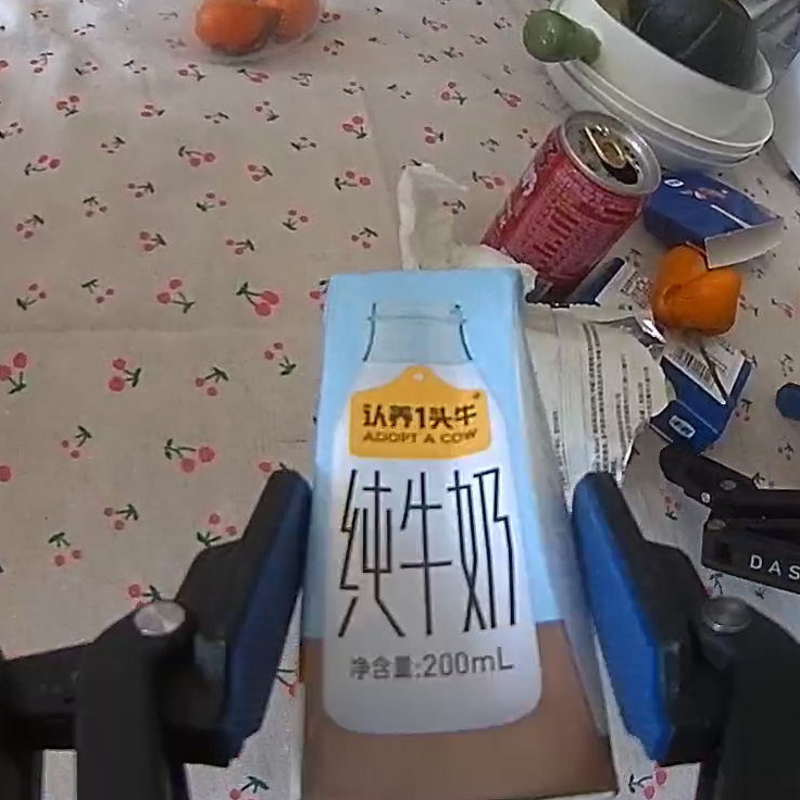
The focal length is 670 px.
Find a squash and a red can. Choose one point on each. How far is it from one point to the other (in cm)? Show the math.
Squash: at (676, 8), depth ≈ 36.7 cm
Red can: at (591, 179), depth ≈ 25.5 cm
Offset in the image plane ≈ 16.6 cm
Depth offset = 36.7 − 25.5 = 11.2 cm
Total distance = √(offset in the image plane² + depth offset²) = √(16.6² + 11.2²) = 20.0 cm
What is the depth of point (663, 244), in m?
0.377
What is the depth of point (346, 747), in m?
0.080
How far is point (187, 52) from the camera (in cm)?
34.4
